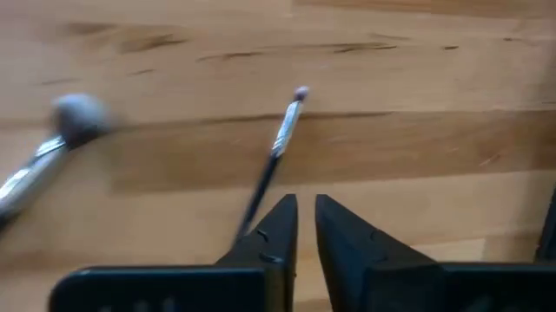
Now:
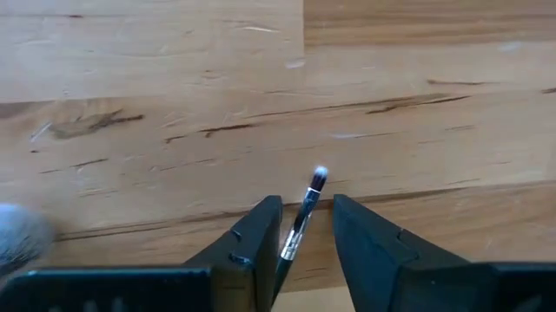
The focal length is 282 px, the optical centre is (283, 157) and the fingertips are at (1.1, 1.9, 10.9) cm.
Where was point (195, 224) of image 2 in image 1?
[209, 126]
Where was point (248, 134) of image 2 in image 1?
[256, 60]
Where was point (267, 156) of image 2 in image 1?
[267, 75]
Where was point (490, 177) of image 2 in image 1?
[413, 105]
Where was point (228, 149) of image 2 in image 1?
[242, 69]
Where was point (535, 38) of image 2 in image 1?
[437, 11]
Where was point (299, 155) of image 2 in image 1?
[288, 78]
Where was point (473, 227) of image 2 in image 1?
[404, 141]
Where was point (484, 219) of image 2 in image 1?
[411, 136]
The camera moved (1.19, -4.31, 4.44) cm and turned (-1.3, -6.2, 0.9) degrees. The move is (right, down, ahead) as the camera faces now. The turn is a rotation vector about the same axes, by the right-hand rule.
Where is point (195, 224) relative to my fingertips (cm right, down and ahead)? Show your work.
Match in image 1: (209, 126)
Lens distortion: small
With the camera's turn undone = (209, 126) rotated by (1.3, 6.2, -0.9) degrees = (240, 121)
Parallax in y = 121 − 224 = -103 px
Pixels from centre = 121 − 157 = -36 px
Depth = (focal length × move down − pixels from centre × move ahead) ÷ parallax = (282 × (-4.31) − (-36) × 4.44) ÷ (-103) = (-1215.42 − (-159.84)) ÷ (-103) = -1055.58 ÷ (-103) = 10.2 cm
Right of the camera = (x − centre x) × depth ÷ focal length = (195 − 283) × 10.2 ÷ 282 = -3.2 cm
Down from the camera = (y − centre y) × depth ÷ focal length = (224 − 157) × 10.2 ÷ 282 = 2.4 cm
From the fingertips = (right, down, depth) − fingertips = (-3.2, 2.4, 10.2) − (1.1, 1.9, 10.9) = (-4.3, 0.5, -0.7) cm
Between the fingers? maybe
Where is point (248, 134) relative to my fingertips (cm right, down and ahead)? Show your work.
Match in image 1: (256, 60)
Lens distortion: small
With the camera's turn undone = (256, 60) rotated by (1.3, 6.2, -0.9) degrees = (285, 53)
Parallax in y = 53 − 134 = -81 px
Pixels from centre = 53 − 157 = -104 px
Depth = (focal length × move down − pixels from centre × move ahead) ÷ parallax = (282 × (-4.31) − (-104) × 4.44) ÷ (-81) = (-1215.42 − (-461.76)) ÷ (-81) = -753.66 ÷ (-81) = 9.3 cm
Right of the camera = (x − centre x) × depth ÷ focal length = (248 − 283) × 9.3 ÷ 282 = -1.2 cm
Down from the camera = (y − centre y) × depth ÷ focal length = (134 − 157) × 9.3 ÷ 282 = -0.8 cm
From the fingertips = (right, down, depth) − fingertips = (-1.2, -0.8, 9.3) − (1.1, 1.9, 10.9) = (-2.3, -2.7, -1.6) cm
Between the fingers? no
